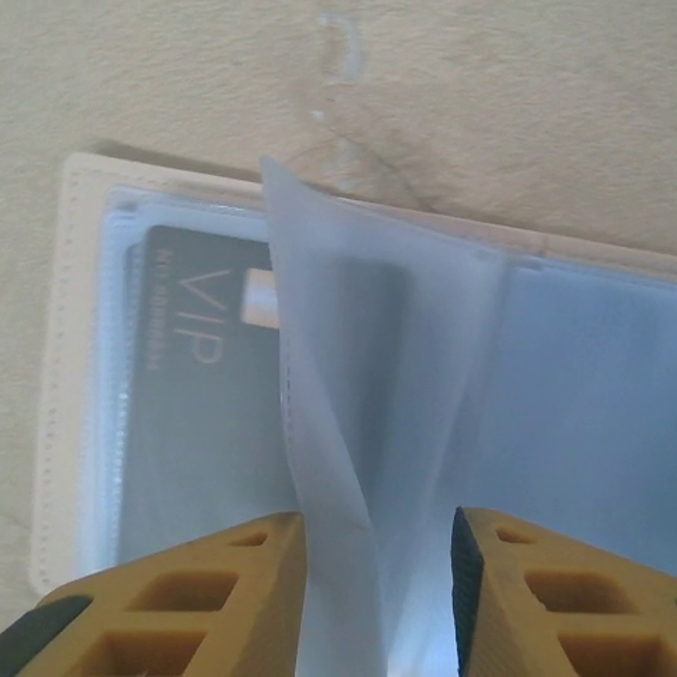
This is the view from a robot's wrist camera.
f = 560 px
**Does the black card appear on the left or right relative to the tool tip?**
left

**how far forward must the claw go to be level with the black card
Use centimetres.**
2.5 cm

